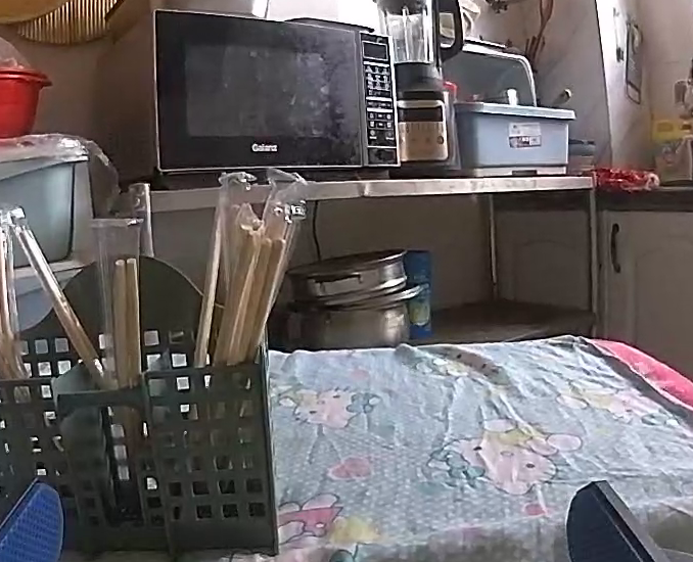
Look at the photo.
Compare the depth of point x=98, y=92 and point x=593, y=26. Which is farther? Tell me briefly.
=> Farther: point x=593, y=26
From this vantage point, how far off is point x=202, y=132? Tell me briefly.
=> Around 0.92 m.
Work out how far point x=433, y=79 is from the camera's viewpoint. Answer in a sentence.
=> It's roughly 1.21 m from the lens.
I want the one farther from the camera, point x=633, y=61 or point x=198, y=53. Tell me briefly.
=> Looks like point x=633, y=61.
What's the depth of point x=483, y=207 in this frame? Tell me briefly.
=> Looks like 1.81 m.
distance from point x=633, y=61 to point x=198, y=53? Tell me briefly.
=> 1.54 m or so.
